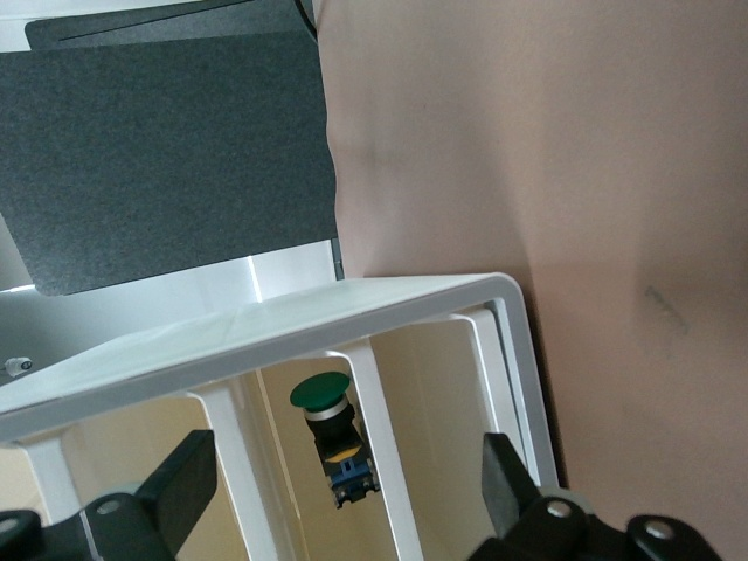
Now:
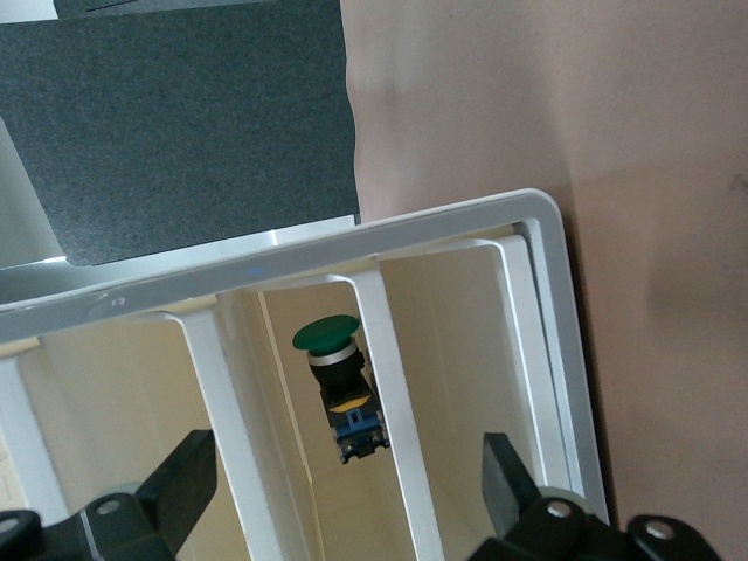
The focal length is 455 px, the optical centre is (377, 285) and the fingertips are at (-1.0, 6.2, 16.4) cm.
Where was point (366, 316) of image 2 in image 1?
[360, 386]
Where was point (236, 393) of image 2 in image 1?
[248, 456]
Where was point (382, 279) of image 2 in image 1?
[372, 352]
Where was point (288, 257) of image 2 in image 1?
[292, 342]
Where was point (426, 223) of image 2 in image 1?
[410, 307]
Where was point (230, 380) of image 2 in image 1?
[244, 445]
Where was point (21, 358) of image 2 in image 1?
[62, 437]
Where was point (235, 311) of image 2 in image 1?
[242, 382]
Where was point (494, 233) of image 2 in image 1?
[467, 309]
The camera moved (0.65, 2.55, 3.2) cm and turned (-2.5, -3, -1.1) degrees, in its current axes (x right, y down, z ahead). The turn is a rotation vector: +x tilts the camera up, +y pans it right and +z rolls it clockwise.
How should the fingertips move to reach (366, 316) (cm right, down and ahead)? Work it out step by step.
Same point in image 1: (360, 386)
Lens distortion: small
With the camera's turn undone = (360, 386) rotated by (2.5, 3, 1.1) degrees = (382, 365)
Parallax in y = 365 - 316 = 49 px
Pixels from centre = 365 - 285 = 80 px
Depth = (focal length * move down - pixels from centre * move ahead) / parallax = (455 * 2.55 - 80 * 3.2) / 49 = (1160.25 - 256) / 49 = 904.25 / 49 = 18.5 cm
Right of the camera = (x - centre x) * depth / focal length = (366 - 377) * 18.5 / 455 = -0.4 cm
Down from the camera = (y - centre y) * depth / focal length = (316 - 285) * 18.5 / 455 = 1.3 cm
From the fingertips = (right, down, depth) - fingertips = (-0.4, 1.3, 18.5) - (-1.0, 6.2, 16.4) = (0.6, -4.9, 2.1) cm
Is that point where the fingertips would close? no
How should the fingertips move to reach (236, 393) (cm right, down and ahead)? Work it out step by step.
Same point in image 1: (248, 456)
Lens distortion: small
With the camera's turn undone = (248, 456) rotated by (2.5, 3, 1.1) degrees = (272, 429)
Parallax in x = 272 - 236 = 36 px
Pixels from centre = 272 - 377 = -105 px
Depth = (focal length * move right - pixels from centre * move ahead) / parallax = (455 * 0.65 - (-105) * 3.2) / 36 = (295.75 - (-336)) / 36 = 631.75 / 36 = 17.5 cm
Right of the camera = (x - centre x) * depth / focal length = (236 - 377) * 17.5 / 455 = -5.4 cm
Down from the camera = (y - centre y) * depth / focal length = (393 - 285) * 17.5 / 455 = 4.2 cm
From the fingertips = (right, down, depth) - fingertips = (-5.4, 4.2, 17.5) - (-1.0, 6.2, 16.4) = (-4.4, -2.0, 1.1) cm
Is that point where the fingertips would close? no
